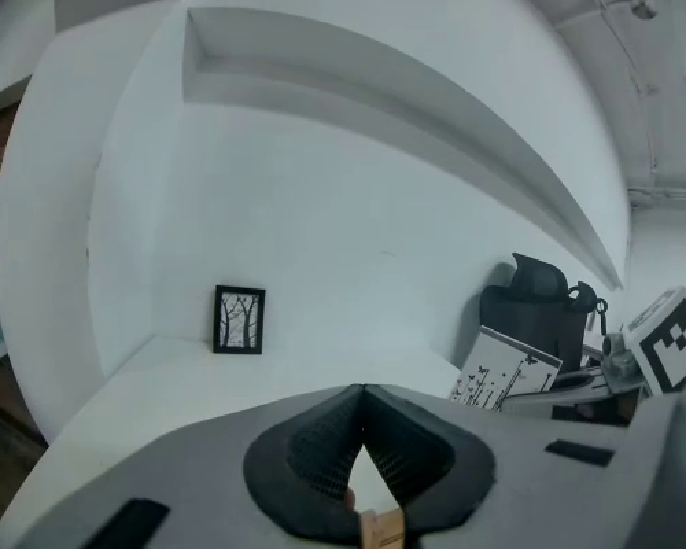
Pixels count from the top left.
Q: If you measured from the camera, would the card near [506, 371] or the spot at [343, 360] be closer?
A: the card near [506, 371]
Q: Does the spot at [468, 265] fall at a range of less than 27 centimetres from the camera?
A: no
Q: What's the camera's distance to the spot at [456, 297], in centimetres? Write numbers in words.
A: sixty-four centimetres
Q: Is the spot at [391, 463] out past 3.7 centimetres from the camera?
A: yes
